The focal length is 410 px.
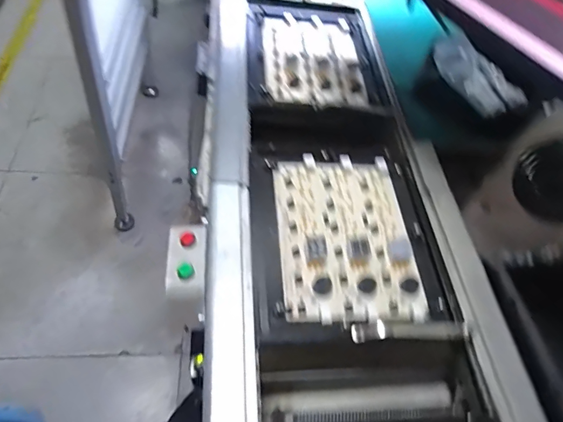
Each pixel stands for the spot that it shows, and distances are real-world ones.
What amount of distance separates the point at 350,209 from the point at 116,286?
0.903 metres

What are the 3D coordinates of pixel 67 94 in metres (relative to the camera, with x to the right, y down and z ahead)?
(-0.883, -0.483, 1.664)

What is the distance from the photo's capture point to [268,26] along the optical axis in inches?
28.95

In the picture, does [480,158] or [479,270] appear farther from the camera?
[480,158]

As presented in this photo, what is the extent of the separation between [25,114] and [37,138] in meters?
0.146

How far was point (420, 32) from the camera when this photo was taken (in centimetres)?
73.2

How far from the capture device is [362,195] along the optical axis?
0.553m

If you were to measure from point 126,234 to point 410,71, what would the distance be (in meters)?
0.986

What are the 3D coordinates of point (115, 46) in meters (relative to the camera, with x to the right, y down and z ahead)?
(-0.422, -0.421, 1.024)

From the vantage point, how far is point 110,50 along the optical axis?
3.239ft

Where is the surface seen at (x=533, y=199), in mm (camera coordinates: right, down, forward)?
(356, -17, 578)

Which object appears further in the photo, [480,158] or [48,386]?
[48,386]

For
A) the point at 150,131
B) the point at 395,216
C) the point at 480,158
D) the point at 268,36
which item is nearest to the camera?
the point at 395,216

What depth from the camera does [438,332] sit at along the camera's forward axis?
44.6cm

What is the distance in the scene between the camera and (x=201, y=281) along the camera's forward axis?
1.453ft

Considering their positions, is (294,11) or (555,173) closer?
(555,173)

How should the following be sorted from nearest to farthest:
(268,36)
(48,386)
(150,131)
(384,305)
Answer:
(384,305), (268,36), (48,386), (150,131)

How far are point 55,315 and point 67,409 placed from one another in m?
0.247

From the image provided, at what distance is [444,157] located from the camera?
2.166 ft

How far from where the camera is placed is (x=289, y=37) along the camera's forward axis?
28.66 inches

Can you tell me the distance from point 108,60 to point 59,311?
2.269 feet

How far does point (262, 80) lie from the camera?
63.7 cm

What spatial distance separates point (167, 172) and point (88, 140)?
33.3cm
